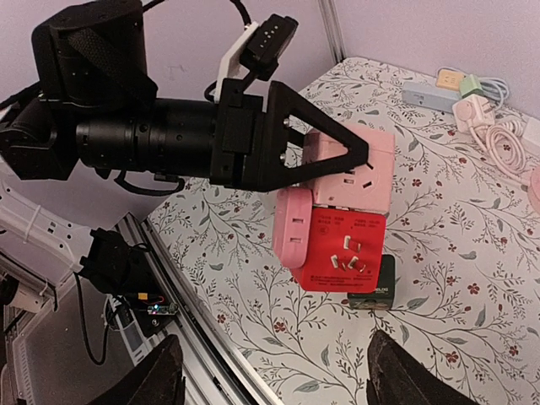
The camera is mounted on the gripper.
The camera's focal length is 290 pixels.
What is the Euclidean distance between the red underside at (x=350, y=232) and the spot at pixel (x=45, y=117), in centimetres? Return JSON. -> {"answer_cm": 23.9}
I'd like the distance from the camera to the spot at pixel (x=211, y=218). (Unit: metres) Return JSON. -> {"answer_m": 0.533}
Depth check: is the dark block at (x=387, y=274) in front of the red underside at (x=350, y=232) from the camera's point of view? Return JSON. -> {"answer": false}
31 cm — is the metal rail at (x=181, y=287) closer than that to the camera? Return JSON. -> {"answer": false}
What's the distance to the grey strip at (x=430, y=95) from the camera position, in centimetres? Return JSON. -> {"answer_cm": 49.3}
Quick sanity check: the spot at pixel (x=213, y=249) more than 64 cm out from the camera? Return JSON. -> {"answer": false}
